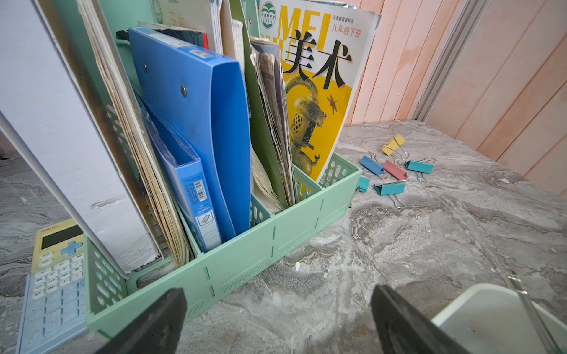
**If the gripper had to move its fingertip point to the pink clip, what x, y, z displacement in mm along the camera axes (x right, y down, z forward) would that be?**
250, -81, 346

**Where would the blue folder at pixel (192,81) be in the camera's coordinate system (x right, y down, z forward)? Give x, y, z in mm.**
-58, -62, 133

